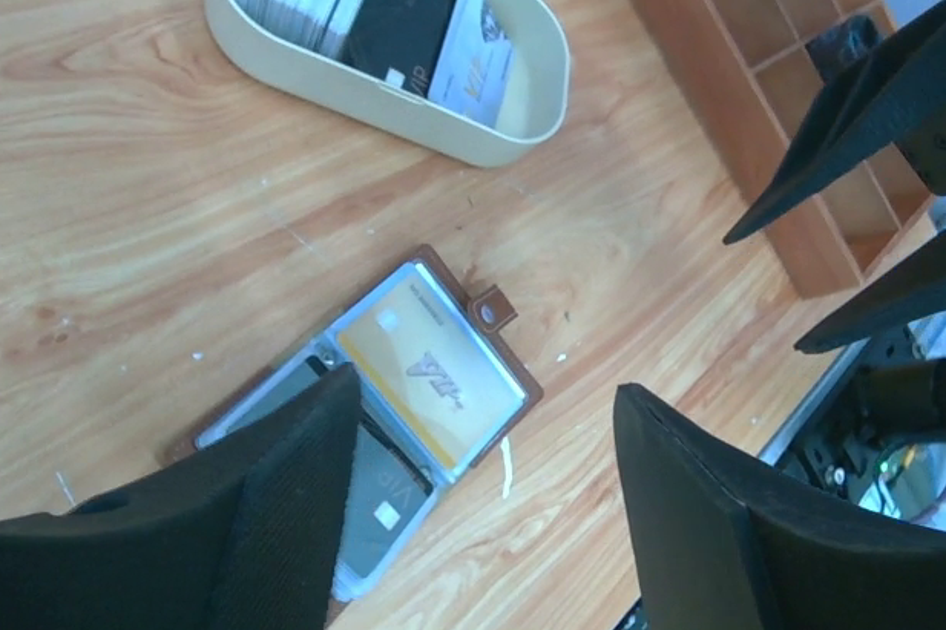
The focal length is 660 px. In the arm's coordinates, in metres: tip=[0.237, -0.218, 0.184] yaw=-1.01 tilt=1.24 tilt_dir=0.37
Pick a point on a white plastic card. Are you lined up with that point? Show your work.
White plastic card: pixel (474, 66)
Spot straight below the gripper: (298, 456)
Error right in the picture: about 0.066 m
Error up in the picture: about 0.216 m
Picture right, in the arm's axes = (cos(yaw), sin(yaw)) = (cos(-1.01), sin(-1.01)) = (0.532, -0.847)
Picture up, in the arm's axes = (-sin(yaw), cos(yaw)) = (0.847, 0.532)
Move = error right * picture right + error up * picture up = 0.066 * (0.532, -0.847) + 0.216 * (0.847, 0.532) = (0.218, 0.059) m
New position = tip + move = (0.237, -0.218) + (0.218, 0.059) = (0.455, -0.159) m
Length of the move = sqrt(0.218^2 + 0.059^2) = 0.226 m
Lined up (within 0.02 m)? 0.226 >= 0.02, so no
